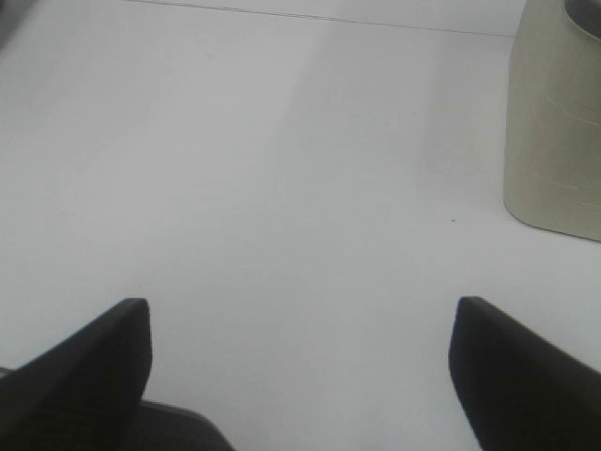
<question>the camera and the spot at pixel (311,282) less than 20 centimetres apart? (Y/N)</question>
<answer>N</answer>
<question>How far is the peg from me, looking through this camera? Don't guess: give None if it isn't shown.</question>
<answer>None</answer>
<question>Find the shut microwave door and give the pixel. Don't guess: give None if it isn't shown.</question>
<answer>None</answer>
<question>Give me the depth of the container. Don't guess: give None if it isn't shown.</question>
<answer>Looks like 36.3 centimetres.</answer>
